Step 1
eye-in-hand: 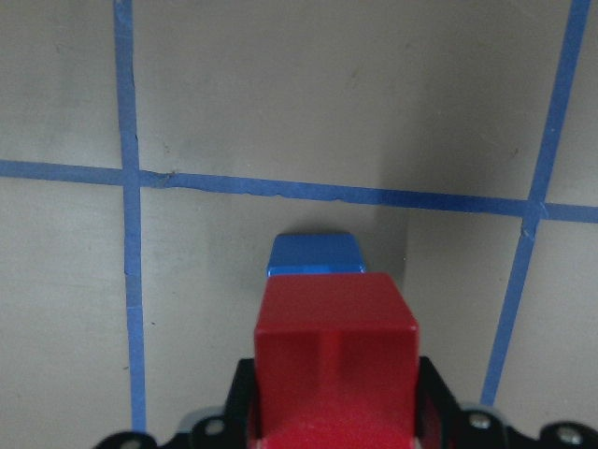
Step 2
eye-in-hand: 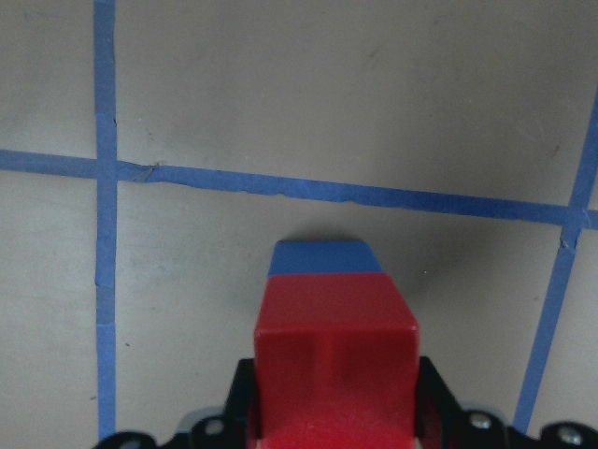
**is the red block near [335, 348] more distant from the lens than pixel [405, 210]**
No

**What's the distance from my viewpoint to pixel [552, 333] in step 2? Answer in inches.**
9

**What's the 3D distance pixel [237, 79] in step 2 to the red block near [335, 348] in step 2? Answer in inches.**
5

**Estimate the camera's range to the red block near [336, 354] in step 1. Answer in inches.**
5

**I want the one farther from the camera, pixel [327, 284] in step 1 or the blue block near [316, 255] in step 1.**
blue block near [316, 255] in step 1

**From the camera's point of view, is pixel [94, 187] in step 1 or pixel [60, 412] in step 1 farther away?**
pixel [60, 412] in step 1

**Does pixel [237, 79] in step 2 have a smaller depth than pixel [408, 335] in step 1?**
No

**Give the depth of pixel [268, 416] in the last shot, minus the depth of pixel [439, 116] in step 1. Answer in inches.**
-4

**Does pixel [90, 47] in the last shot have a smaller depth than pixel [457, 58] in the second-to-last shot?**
Yes

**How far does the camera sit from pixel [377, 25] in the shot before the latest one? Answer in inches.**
9

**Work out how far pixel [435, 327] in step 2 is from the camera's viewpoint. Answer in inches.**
9

